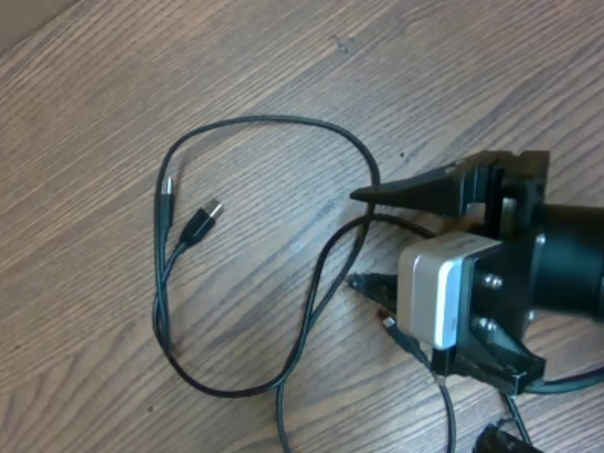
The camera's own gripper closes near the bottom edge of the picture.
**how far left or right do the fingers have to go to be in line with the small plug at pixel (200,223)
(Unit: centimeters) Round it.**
3cm to the left.

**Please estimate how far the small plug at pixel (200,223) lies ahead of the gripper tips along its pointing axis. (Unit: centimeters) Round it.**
About 28cm.

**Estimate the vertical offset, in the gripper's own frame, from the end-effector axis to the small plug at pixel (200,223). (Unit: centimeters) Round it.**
6cm down.

